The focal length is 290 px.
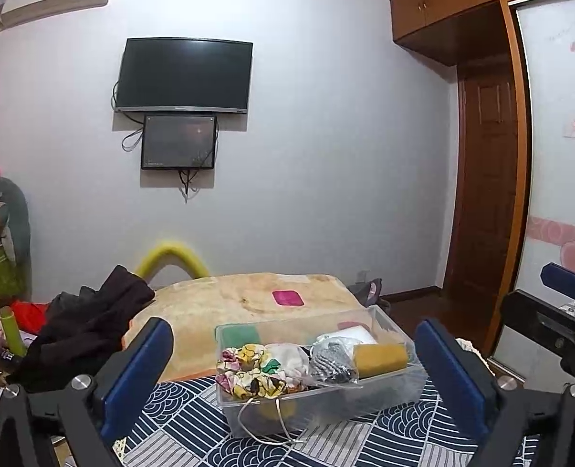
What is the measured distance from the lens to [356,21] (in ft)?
5.439

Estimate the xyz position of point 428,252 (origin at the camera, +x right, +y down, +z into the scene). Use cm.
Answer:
(118.9, 15.9, 226.9)

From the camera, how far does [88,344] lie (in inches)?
24.10

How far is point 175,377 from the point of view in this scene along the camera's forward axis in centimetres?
54.9

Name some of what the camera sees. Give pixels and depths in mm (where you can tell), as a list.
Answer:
- beige blanket (247, 301): 847 mm
- pink square (288, 297): 922 mm
- yellow sponge (381, 358): 314 mm
- yellow floral scrunchie (252, 370): 288 mm
- clear plastic box (395, 387)
- dark garment (89, 320): 699 mm

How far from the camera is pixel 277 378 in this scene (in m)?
0.281

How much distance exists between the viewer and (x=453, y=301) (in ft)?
7.122

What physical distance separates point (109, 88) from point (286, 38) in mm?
1093

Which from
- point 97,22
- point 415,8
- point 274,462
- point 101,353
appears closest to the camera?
point 274,462

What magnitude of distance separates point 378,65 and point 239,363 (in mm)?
2118

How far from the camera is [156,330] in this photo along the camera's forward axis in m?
0.100

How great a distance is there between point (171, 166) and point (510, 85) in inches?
92.74

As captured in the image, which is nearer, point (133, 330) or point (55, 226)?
point (133, 330)

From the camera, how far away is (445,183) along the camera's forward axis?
7.206ft

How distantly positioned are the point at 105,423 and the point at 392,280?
2314 millimetres

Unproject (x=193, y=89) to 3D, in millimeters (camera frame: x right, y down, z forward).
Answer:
(-501, -766, 1372)

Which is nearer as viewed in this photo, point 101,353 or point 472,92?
point 101,353

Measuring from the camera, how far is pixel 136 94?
4.177 ft
